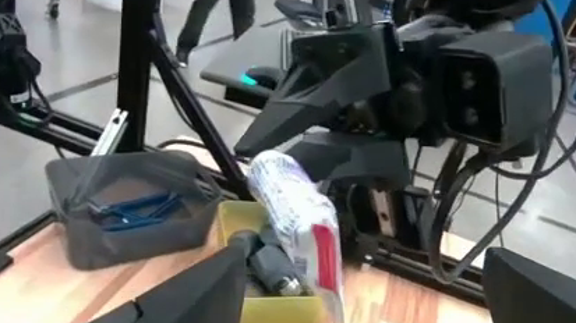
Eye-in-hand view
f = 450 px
(1) Which is further off, pixel (253, 57) or the point at pixel (292, 206)?
Solution: pixel (253, 57)
(2) How far does the point at pixel (292, 206) sit from pixel (253, 57) (millimetres)?
Solution: 1119
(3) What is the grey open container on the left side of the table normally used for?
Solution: Holding small items
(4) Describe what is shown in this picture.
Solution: A black robot gripper is over a wooden table, by a white and red packaged item in a yellow container, with a grey bin holding blue items to the left.
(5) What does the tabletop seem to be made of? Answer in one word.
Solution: Wood
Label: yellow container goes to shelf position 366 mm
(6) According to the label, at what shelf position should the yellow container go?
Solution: 366 mm
